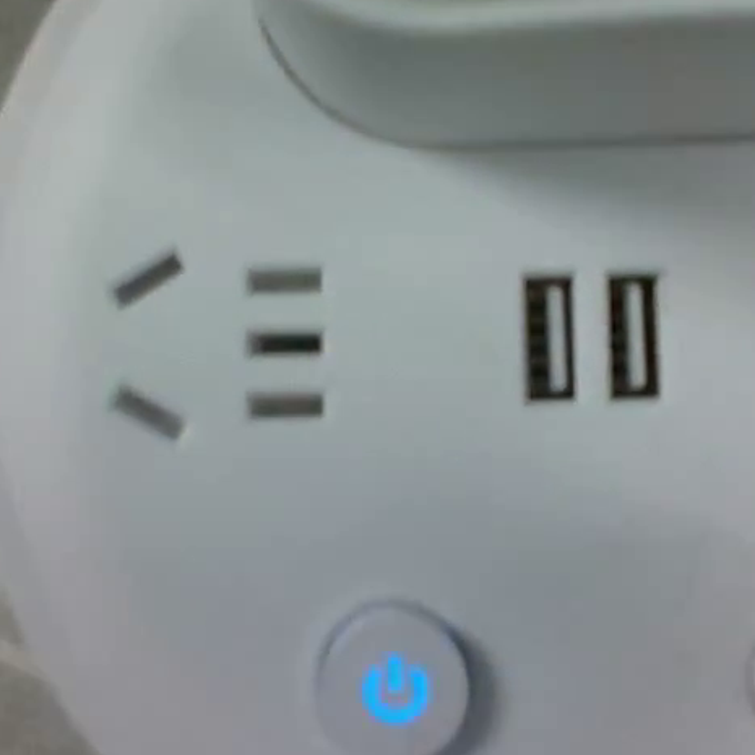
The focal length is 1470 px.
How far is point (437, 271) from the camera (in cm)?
15.0
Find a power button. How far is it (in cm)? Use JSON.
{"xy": [395, 674], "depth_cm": 14.6}
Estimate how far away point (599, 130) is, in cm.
14.2
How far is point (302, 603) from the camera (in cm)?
14.9
